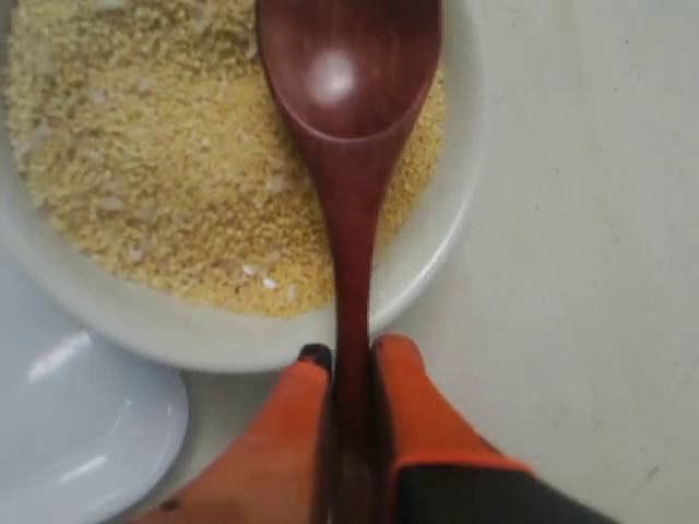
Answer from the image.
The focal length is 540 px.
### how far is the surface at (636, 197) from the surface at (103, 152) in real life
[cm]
Approximately 23.5 centimeters.

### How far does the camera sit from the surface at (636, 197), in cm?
Looks like 25.8 centimeters.

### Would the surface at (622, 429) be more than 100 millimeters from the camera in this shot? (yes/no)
Yes

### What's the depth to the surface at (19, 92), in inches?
The camera is 4.5 inches from the surface at (19, 92).

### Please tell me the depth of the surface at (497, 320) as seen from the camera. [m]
Depth: 0.233 meters.

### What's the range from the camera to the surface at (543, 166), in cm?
23.2 centimeters, roughly.

